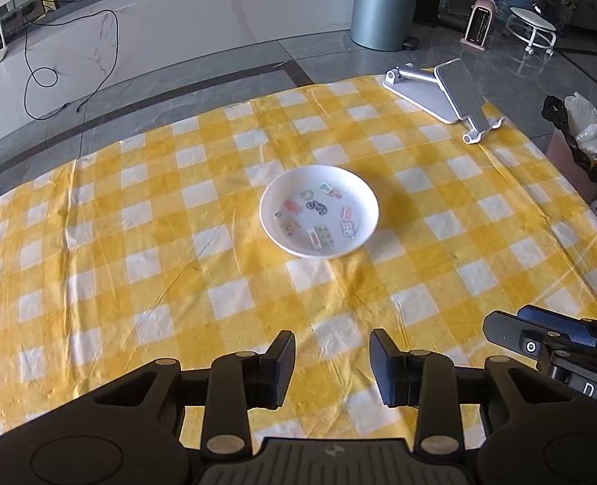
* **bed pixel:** No bed in this image.
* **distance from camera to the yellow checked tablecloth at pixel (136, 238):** 29 cm.
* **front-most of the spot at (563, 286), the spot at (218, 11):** The spot at (563, 286).
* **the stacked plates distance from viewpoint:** No stacked plates in this image.
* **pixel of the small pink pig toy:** No small pink pig toy in this image.
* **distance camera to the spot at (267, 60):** 120 cm.
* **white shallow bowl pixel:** (318, 209)
